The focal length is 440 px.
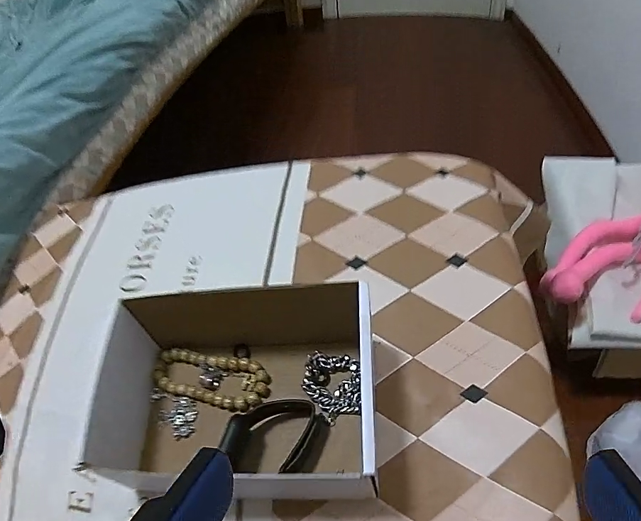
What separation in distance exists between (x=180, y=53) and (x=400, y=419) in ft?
3.046

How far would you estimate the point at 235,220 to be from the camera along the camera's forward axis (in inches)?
16.85

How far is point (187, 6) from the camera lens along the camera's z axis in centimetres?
88.3

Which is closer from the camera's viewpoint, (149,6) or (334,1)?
(149,6)

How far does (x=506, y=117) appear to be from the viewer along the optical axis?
1.283 metres

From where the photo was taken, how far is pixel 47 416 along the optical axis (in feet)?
1.044

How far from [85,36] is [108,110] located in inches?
7.91

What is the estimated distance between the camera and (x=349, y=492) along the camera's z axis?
22.5 cm

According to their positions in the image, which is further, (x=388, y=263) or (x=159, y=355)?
(x=388, y=263)

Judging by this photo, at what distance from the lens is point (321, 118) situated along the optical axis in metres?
1.367

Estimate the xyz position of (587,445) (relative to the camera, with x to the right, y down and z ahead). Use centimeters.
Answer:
(45.2, 31.1, 59.9)

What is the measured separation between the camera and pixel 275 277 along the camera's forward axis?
372 mm

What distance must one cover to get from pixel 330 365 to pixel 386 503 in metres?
0.104

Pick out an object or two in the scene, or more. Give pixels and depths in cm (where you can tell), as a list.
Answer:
- wooden bead bracelet (212, 380)
- black band (269, 433)
- table (468, 415): 26.7 cm
- white cardboard box (366, 387): 21.9 cm

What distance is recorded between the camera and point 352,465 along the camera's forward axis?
0.844 ft

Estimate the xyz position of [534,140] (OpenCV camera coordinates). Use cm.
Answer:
(62.7, -38.7, 119.0)

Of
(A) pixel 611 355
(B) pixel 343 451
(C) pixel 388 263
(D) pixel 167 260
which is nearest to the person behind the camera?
(B) pixel 343 451

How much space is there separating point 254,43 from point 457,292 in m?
2.002
